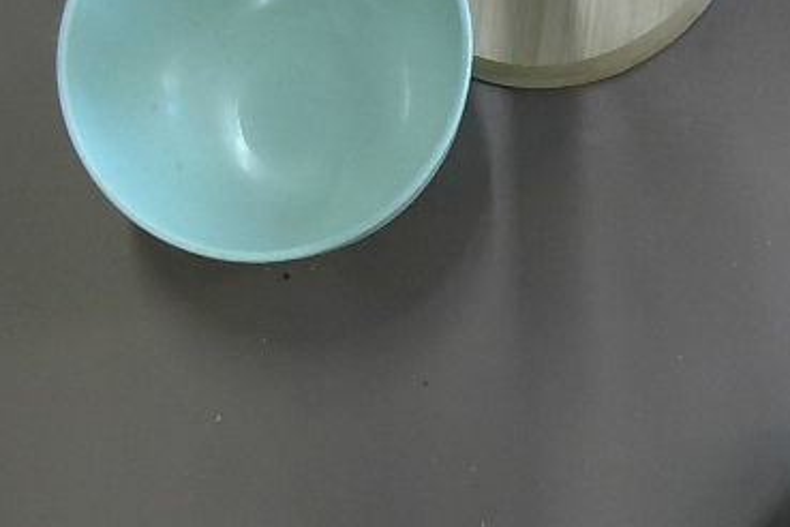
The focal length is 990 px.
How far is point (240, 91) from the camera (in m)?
0.360
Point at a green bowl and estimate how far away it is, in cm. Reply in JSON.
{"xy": [266, 56], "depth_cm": 36.0}
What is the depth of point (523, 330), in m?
0.359
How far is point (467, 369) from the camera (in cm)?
36.0
